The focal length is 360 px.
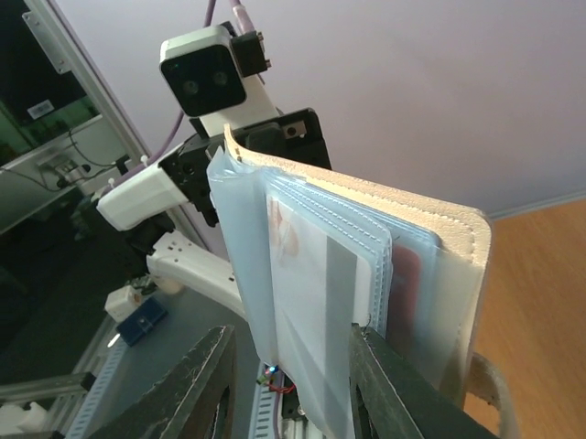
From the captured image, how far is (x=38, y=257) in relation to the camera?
366.9cm

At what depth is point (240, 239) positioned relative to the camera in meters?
0.141

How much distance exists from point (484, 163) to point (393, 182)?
17.8 centimetres

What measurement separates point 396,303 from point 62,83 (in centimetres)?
87.3

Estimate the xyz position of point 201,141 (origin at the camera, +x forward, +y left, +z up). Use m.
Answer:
(0.247, 0.061, 0.052)

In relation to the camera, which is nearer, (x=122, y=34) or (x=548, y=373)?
(x=548, y=373)

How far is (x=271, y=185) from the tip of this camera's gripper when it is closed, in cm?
5.5

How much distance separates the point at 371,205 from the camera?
97 mm

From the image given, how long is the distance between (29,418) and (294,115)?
812mm

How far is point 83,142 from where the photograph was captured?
818mm

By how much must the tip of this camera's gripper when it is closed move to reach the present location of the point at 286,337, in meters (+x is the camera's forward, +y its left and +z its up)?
(0.055, 0.002, -0.017)

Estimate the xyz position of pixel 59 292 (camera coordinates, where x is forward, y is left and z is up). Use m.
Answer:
(2.952, 1.915, -0.625)

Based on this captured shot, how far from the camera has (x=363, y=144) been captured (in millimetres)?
697

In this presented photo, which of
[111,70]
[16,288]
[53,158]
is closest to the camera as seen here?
[111,70]

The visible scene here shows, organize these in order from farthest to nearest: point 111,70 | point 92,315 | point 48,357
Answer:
1. point 92,315
2. point 48,357
3. point 111,70

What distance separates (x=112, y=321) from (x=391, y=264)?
94.7 cm

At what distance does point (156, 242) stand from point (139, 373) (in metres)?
0.334

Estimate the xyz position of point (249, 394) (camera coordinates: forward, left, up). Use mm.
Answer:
(578, 66, -287)

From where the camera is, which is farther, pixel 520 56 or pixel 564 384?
pixel 520 56

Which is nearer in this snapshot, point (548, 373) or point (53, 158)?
point (548, 373)

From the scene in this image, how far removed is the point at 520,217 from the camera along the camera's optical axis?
669 millimetres

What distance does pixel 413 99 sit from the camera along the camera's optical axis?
64.1 cm

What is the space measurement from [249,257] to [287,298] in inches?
0.88

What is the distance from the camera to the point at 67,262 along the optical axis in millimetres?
3383

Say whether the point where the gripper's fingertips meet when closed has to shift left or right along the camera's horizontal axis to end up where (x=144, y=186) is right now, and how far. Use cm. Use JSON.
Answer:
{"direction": "left", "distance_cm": 17.0}

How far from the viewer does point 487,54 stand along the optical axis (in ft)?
1.933

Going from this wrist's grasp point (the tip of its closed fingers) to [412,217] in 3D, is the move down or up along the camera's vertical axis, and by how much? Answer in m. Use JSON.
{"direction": "up", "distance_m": 0.034}
